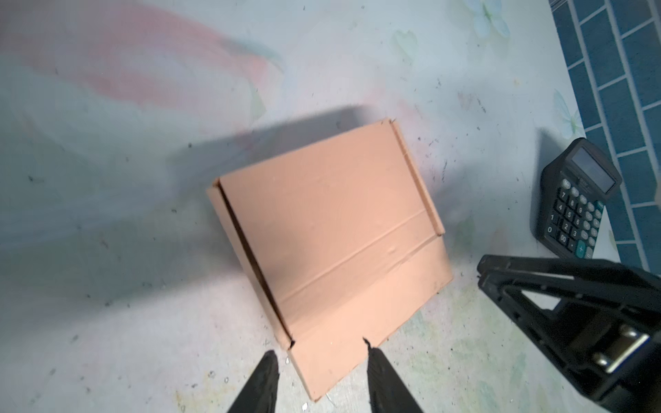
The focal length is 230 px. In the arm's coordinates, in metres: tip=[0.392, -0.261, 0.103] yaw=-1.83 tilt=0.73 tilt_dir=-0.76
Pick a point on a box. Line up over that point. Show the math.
Box: pixel (332, 229)
Where the gripper would land: (286, 330)
Error right in the image ≈ 0.030 m
Error up in the image ≈ 0.058 m
Image right, in the arm's axes = (cos(yaw), sin(yaw)) = (cos(-1.83), sin(-1.83)) = (-0.256, -0.967)
Image up, in the arm's axes = (-sin(yaw), cos(yaw)) = (0.967, -0.256)
Move = error right · image right + error up · image up = 0.030 · (-0.256, -0.967) + 0.058 · (0.967, -0.256) = (0.048, -0.044) m
Goal = tip + move = (0.392, -0.261) + (0.048, -0.044) = (0.440, -0.305) m
Length of the move = √(0.048² + (-0.044)²) = 0.065 m
Already lined up (within 0.02 m)? 0.065 ≥ 0.02, so no
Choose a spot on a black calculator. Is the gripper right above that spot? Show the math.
Black calculator: pixel (576, 204)
Where the gripper would land: (286, 330)
Error right in the image ≈ 0.426 m
Error up in the image ≈ 0.116 m
Image right, in the arm's axes = (cos(yaw), sin(yaw)) = (cos(-1.83), sin(-1.83)) = (-0.256, -0.967)
Image up, in the arm's axes = (-sin(yaw), cos(yaw)) = (0.967, -0.256)
Move = error right · image right + error up · image up = 0.426 · (-0.256, -0.967) + 0.116 · (0.967, -0.256) = (0.003, -0.442) m
Goal = tip + move = (0.392, -0.261) + (0.003, -0.442) = (0.395, -0.703) m
Length of the move = √(0.003² + (-0.442)²) = 0.442 m
Lined up (within 0.02 m)? 0.442 ≥ 0.02, so no
